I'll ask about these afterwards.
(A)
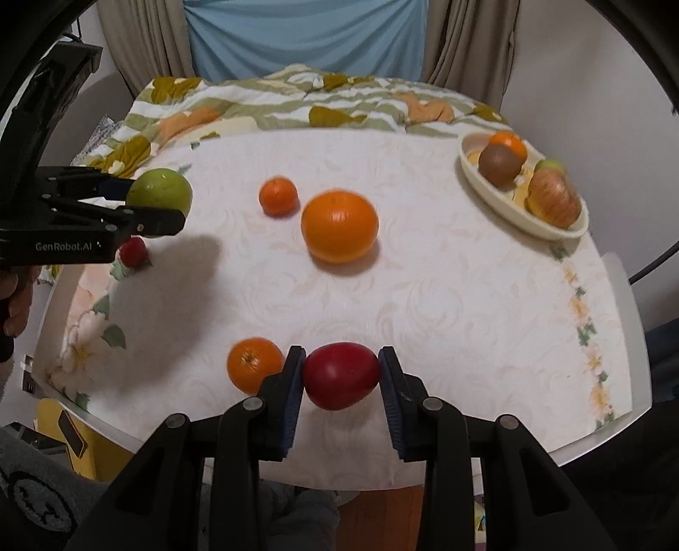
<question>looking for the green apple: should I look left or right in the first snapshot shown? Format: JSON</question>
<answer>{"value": "left"}</answer>
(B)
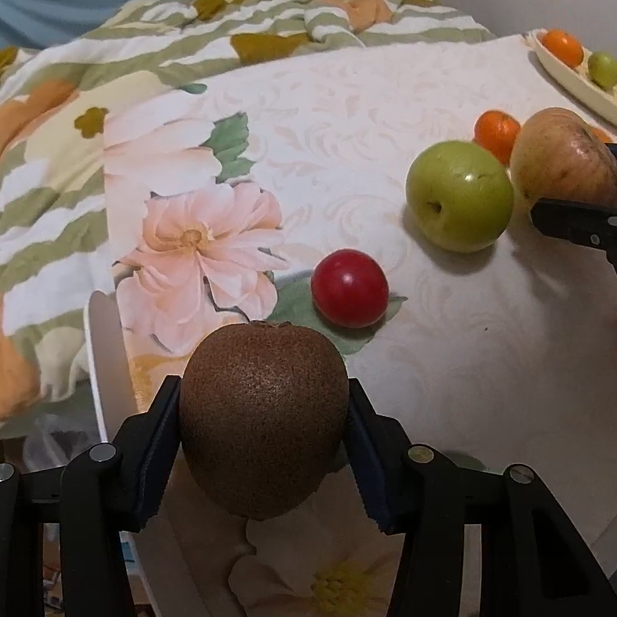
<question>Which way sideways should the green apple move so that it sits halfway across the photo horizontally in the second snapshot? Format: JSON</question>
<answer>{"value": "left"}</answer>
